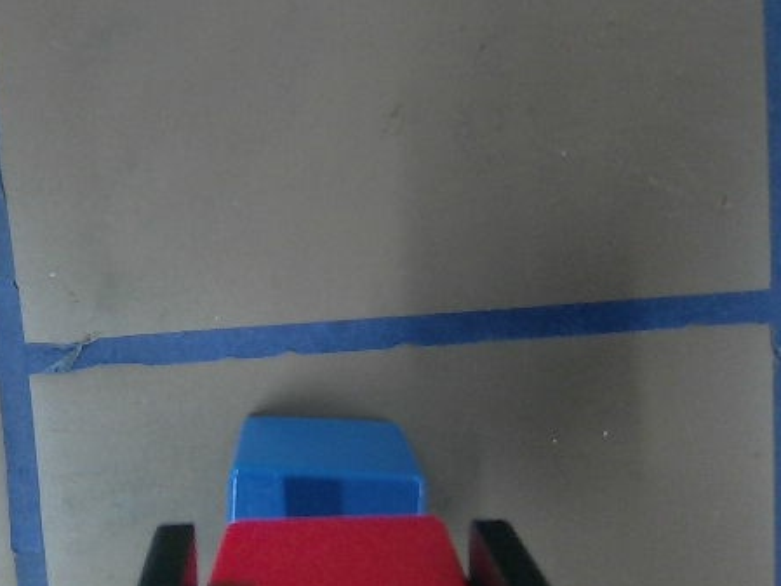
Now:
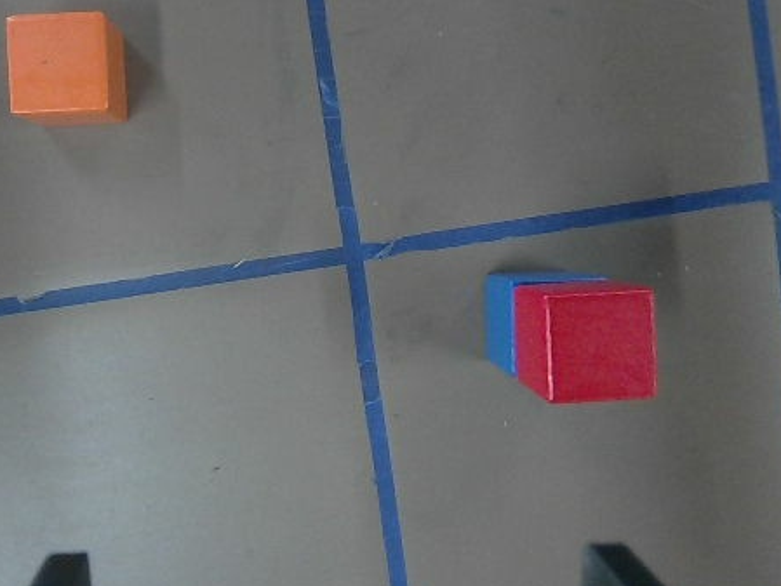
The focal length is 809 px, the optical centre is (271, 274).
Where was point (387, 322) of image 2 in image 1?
[65, 485]
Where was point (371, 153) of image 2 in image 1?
[49, 185]
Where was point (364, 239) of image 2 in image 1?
[31, 336]
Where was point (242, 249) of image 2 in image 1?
out of view
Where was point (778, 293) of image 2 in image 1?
[766, 488]
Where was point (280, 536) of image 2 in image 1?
out of view
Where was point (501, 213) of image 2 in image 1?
[278, 309]
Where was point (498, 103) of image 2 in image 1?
[283, 109]
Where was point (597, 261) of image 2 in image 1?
[444, 408]
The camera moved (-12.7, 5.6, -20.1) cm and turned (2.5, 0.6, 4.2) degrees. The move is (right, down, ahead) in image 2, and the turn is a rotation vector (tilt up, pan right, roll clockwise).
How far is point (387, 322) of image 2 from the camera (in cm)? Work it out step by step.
Same point in image 1: (65, 485)
Lens distortion: small
With the camera's turn undone = (65, 485) rotated by (-2.5, -0.6, -4.2) degrees = (71, 539)
Disparity in x = 71 - 387 = -316 px
Pixels from centre = 71 - 271 = -200 px
Depth = (focal length * move right - pixels from centre * move ahead) / disparity = (809 * (-12.7) - (-200) * (-20.1)) / (-316) = (-10274.3 - 4020) / (-316) = -14294.3 / (-316) = 45.2 cm
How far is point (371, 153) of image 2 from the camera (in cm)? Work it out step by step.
Same point in image 1: (49, 185)
Lens distortion: small
With the camera's turn undone = (49, 185) rotated by (-2.5, -0.6, -4.2) degrees = (36, 237)
Disparity in x = 36 - 371 = -335 px
Pixels from centre = 36 - 271 = -235 px
Depth = (focal length * move right - pixels from centre * move ahead) / disparity = (809 * (-12.7) - (-235) * (-20.1)) / (-335) = (-10274.3 - 4723.5) / (-335) = -14997.8 / (-335) = 44.8 cm
